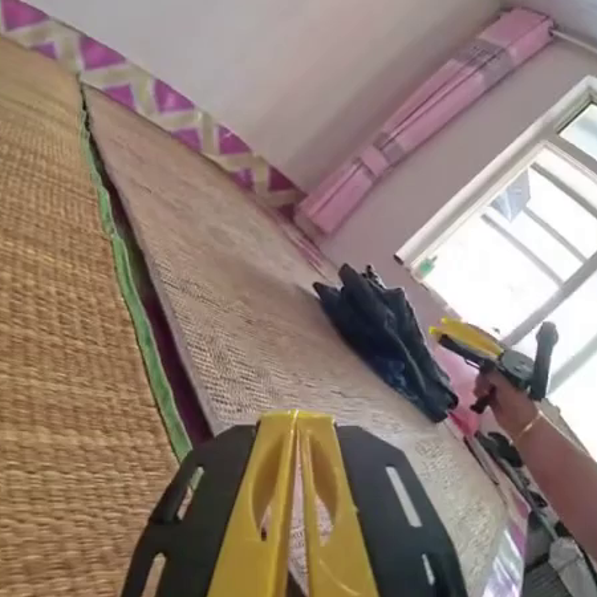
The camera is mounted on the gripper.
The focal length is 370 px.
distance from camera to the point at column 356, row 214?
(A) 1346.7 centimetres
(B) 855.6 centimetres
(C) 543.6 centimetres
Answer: (C)
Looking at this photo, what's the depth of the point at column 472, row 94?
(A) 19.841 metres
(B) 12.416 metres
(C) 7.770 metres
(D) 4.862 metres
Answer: (D)
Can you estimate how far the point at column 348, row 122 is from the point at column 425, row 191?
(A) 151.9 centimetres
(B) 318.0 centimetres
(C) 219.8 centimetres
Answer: (A)
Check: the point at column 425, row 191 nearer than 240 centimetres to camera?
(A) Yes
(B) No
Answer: (B)
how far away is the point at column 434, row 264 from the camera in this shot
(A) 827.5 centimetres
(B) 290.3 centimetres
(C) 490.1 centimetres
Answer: (C)
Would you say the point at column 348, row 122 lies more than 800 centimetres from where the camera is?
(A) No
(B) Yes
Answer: (A)
